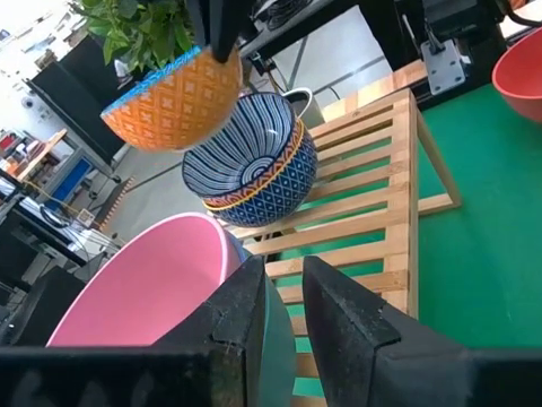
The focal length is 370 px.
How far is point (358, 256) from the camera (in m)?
0.264
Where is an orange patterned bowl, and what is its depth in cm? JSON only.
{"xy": [175, 109], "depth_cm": 24.7}
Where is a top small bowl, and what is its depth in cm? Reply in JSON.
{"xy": [226, 164], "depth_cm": 37.1}
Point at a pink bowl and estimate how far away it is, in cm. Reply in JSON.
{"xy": [168, 270], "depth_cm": 26.1}
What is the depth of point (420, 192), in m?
0.487
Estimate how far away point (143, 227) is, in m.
3.363
